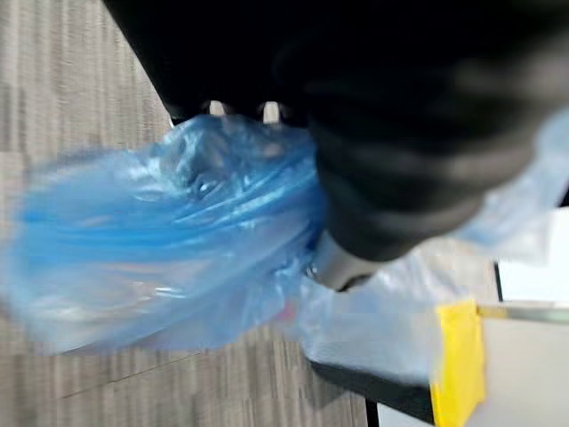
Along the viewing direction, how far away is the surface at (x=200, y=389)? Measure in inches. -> 24.5 inches.
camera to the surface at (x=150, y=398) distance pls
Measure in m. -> 0.551 metres.
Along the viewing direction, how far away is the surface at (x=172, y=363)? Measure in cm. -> 58.4 centimetres.
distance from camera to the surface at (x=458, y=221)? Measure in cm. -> 6.3 centimetres.
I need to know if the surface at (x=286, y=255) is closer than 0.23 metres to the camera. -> Yes.
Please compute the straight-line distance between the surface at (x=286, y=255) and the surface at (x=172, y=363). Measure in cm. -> 59.9 centimetres.
